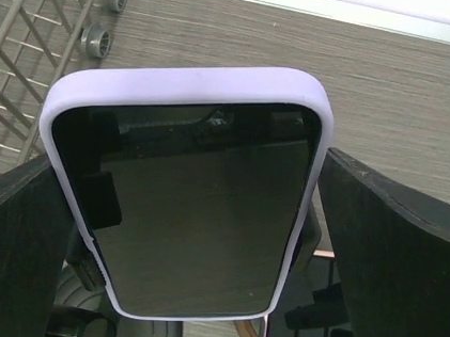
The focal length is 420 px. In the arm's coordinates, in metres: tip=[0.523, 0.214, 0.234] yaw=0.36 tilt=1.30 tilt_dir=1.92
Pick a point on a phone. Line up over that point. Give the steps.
Phone: at (187, 166)
Where the gripper would land: (199, 157)
Gap right in the picture: about -0.003 m
Gap up in the picture: about -0.011 m
Picture right, in the arm's axes = (cos(yaw), sin(yaw)) = (cos(0.36), sin(0.36)) = (0.936, 0.352)
Picture up, in the arm's axes = (-sin(yaw), cos(yaw)) = (-0.352, 0.936)
Move = gap right * picture right + gap up * picture up = -0.003 * (0.936, 0.352) + (-0.011) * (-0.352, 0.936) = (0.001, -0.011) m
Target = tip + move = (0.523, 0.214) + (0.001, -0.011) = (0.524, 0.203) m
Length of the move = sqrt(0.001^2 + (-0.011)^2) = 0.011 m
Lined up before the move (within 0.02 m)? 0.011 < 0.02, so yes
